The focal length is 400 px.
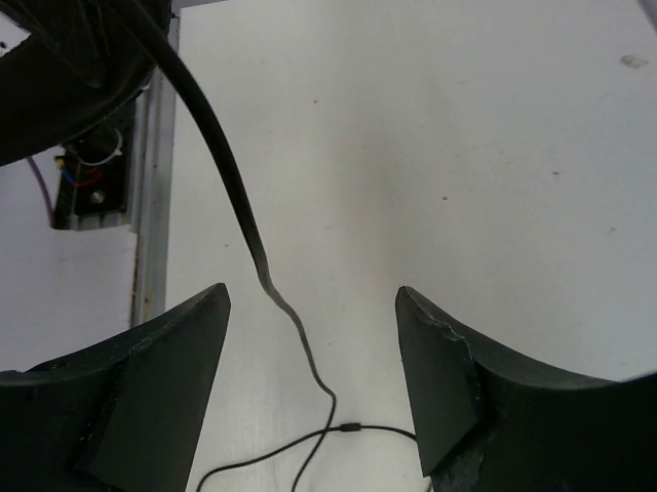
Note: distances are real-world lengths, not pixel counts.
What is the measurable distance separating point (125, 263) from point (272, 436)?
0.281 meters

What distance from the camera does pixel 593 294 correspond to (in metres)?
0.422

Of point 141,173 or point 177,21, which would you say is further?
point 177,21

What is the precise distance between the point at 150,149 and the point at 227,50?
20.8 cm

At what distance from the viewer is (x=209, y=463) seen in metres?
0.402

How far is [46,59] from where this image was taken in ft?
0.435

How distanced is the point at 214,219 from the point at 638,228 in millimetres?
499

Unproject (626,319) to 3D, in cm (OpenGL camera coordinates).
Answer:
(30.7, -6.9, -40.9)

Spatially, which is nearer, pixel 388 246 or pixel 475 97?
pixel 388 246

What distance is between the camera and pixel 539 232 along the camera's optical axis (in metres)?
0.457

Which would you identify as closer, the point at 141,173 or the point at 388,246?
the point at 388,246

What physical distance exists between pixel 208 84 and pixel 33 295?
38.2cm

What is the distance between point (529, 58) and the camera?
21.92 inches

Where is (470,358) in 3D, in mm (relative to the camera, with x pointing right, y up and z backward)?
(29, -22, -82)

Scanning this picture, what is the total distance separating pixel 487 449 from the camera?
69 millimetres

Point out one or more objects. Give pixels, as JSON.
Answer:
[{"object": "thin dark cord", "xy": [245, 221]}]

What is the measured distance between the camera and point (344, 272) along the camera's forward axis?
467 mm

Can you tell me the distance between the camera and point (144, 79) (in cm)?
13.5
